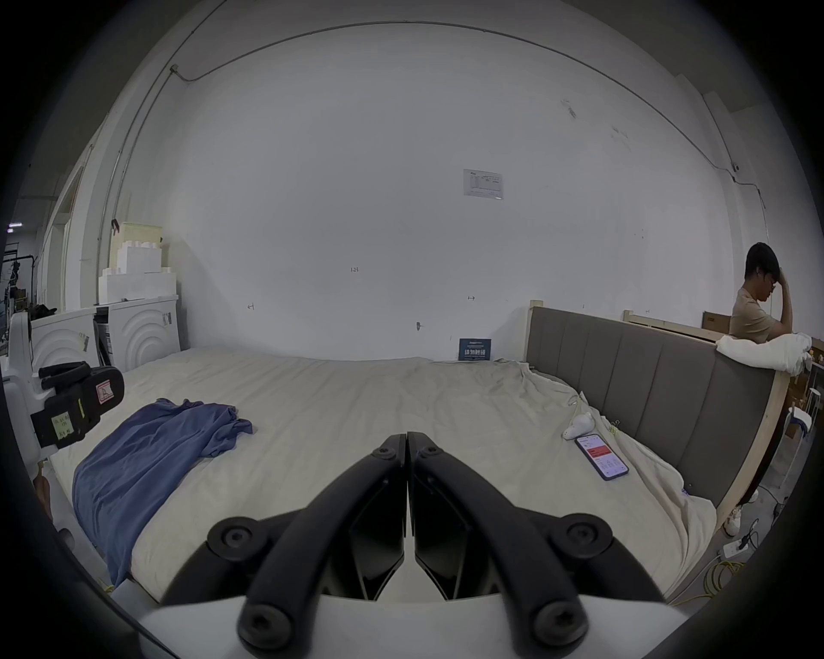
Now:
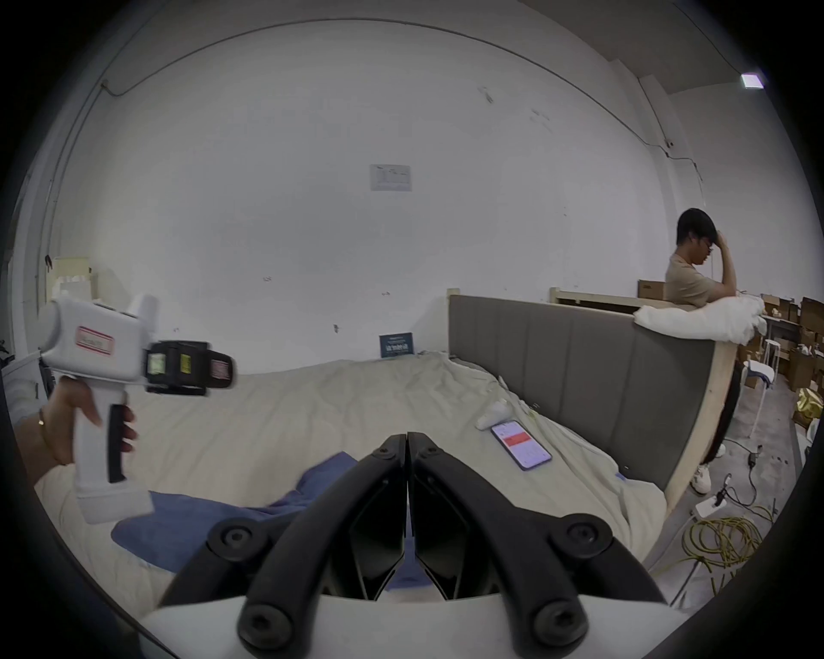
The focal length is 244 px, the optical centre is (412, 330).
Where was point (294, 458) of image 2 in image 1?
hidden
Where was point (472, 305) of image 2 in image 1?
[559, 319]
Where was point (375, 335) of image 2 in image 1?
[456, 337]
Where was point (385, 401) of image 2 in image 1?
[472, 403]
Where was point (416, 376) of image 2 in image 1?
[498, 382]
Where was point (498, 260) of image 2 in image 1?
[578, 277]
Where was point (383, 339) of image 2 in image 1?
[462, 342]
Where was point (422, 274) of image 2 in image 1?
[508, 282]
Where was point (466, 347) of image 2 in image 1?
[546, 359]
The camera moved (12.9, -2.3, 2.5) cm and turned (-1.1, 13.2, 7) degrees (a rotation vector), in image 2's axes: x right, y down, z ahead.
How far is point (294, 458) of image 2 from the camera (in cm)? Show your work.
In image 1: hidden, so can't triangulate
Estimated depth ≈ 47.6 cm
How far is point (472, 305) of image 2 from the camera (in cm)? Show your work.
In image 1: (559, 319)
Lens distortion: too large to triangulate
Estimated depth ≈ 96.7 cm
